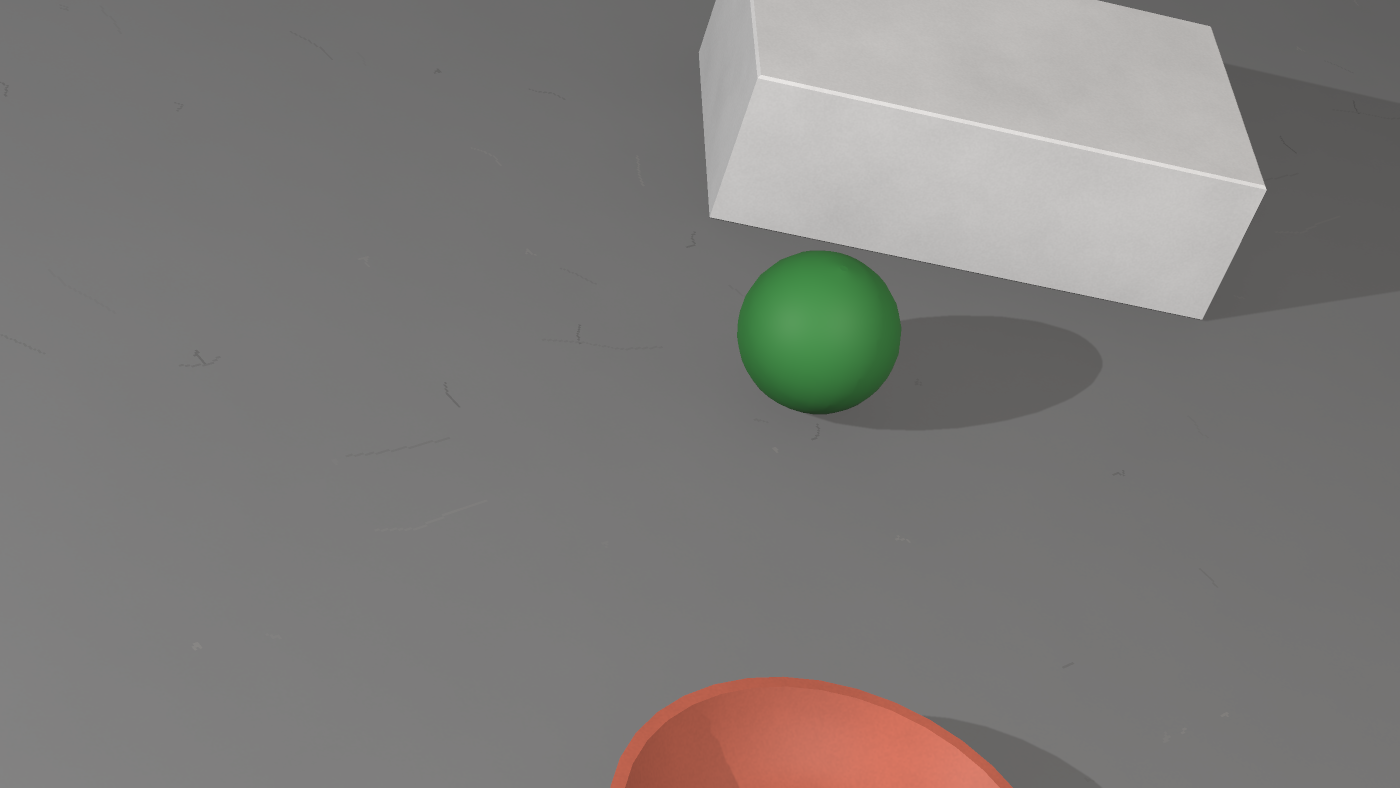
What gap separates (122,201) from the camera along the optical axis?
0.71 metres

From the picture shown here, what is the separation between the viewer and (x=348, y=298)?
0.70 m

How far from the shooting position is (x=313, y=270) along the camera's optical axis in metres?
0.71

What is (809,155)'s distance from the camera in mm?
764

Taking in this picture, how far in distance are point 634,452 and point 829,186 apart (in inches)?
4.84

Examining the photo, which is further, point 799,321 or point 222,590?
point 799,321

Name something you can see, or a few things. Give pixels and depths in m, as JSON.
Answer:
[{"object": "box", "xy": [985, 139], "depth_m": 0.763}]

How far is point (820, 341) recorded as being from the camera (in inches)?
27.19

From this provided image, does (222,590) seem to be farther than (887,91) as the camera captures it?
No

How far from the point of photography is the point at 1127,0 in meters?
0.95

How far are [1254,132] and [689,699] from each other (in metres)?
0.39

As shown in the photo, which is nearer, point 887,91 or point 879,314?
point 879,314

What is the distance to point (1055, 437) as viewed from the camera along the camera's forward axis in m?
0.74

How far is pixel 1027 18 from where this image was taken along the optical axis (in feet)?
2.67

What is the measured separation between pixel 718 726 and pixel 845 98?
0.22m

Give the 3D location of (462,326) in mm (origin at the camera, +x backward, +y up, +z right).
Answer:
(-708, 18, -62)

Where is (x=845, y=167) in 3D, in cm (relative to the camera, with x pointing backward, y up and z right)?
(-76.7, 6.4, 4.1)

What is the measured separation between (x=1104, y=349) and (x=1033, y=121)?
6.9 centimetres
